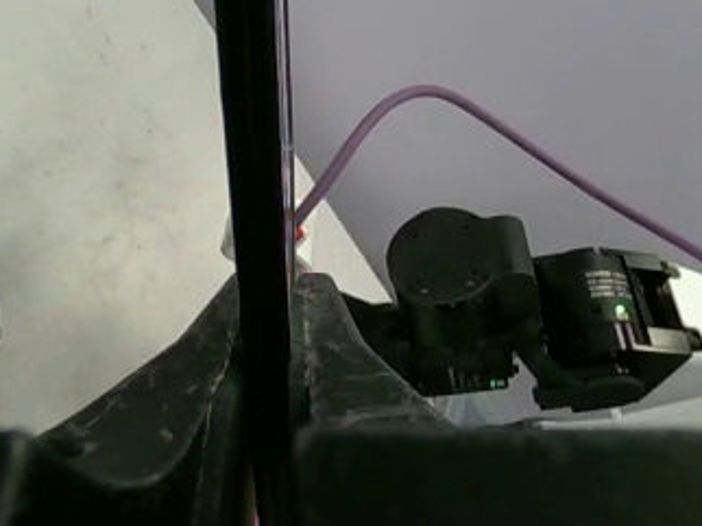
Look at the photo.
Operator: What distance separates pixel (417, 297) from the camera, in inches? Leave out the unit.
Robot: 16
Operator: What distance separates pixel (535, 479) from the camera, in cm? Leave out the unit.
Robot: 3
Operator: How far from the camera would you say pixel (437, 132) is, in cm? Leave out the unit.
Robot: 87
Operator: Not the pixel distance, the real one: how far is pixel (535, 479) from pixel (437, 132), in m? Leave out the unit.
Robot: 0.86
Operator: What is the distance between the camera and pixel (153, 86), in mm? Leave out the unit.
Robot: 711
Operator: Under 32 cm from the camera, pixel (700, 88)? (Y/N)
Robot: N
